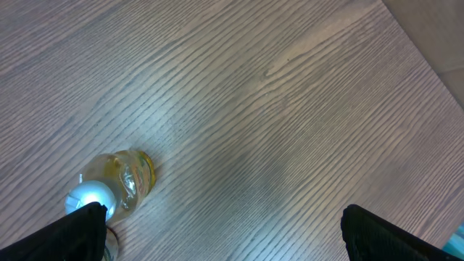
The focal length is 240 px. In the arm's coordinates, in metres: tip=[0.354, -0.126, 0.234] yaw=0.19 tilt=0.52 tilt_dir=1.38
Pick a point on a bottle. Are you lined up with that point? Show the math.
Bottle: pixel (117, 177)
Spot straight below the gripper: (195, 163)
Error right in the picture ≈ -0.070 m
Error up in the picture ≈ 0.001 m
Picture right, in the arm's axes = (cos(yaw), sin(yaw)) = (cos(0.19), sin(0.19)) = (0.982, 0.189)
Picture up, in the arm's axes = (-sin(yaw), cos(yaw)) = (-0.189, 0.982)
Move = error right × picture right + error up × picture up = -0.070 × (0.982, 0.189) + 0.001 × (-0.189, 0.982) = (-0.069, -0.012) m
Target = tip + move = (0.354, -0.126) + (-0.069, -0.012) = (0.285, -0.138) m
Distance to move = √((-0.069)² + (-0.012)²) = 0.070 m
Lined up (within 0.02 m)? 0.070 ≥ 0.02, so no
